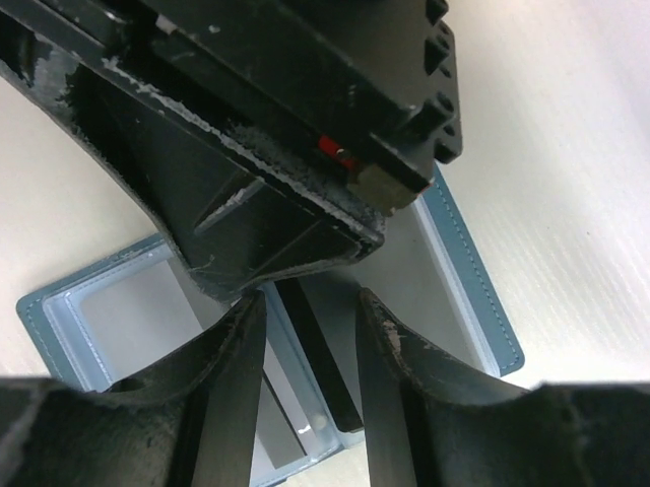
Estimate the distance between the camera and the card holder at <475, 295>. Round it.
Answer: Estimated at 6 inches.
Taking depth into account, what's the distance between the card holder at <475, 295> and the credit card at <321, 357>? Round it.
Answer: I'd say 2 inches.
Report the depth value at the credit card at <321, 357>. Round it.
Answer: The camera is 6 inches from the credit card at <321, 357>.
Distance from the spot at pixel <114, 208> to the spot at pixel <208, 196>? Round it.
Answer: 3 inches or so.
Which has the lower depth value, the spot at pixel <622, 249> or the spot at pixel <156, 161>?
Answer: Closer: the spot at pixel <156, 161>
If you measured straight from the spot at pixel <633, 401> to the spot at pixel <628, 230> with a ruler, what would you get? Round it.
Answer: Close to 7 inches.
Which is nearer to the camera, would you say: the spot at pixel <208, 196> or the spot at pixel <633, 401>?
Answer: I'd say the spot at pixel <633, 401>.
